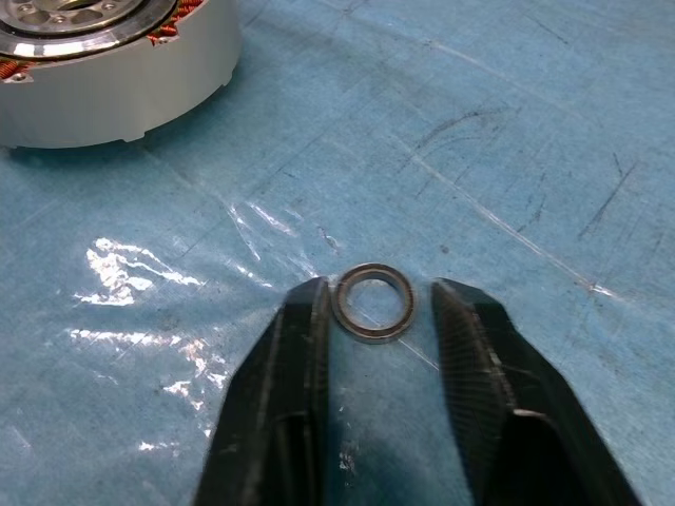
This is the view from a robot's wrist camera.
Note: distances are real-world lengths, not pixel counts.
### If I drew a straight line from the spot at pixel (172, 367) to the spot at pixel (210, 362), how long would it be?
0.009 metres

### Give me the range from the camera to the spot at pixel (149, 248).
0.114 metres

### From this vantage point, how far off is the spot at pixel (43, 335)?
0.101 metres

### In this picture, how far from the camera is the spot at pixel (647, 356)?
0.100 metres

### Tell me the distance from the viewpoint to the spot at pixel (622, 226).
0.120 metres

### Distance of the spot at pixel (296, 33) from the lens?
0.165 metres

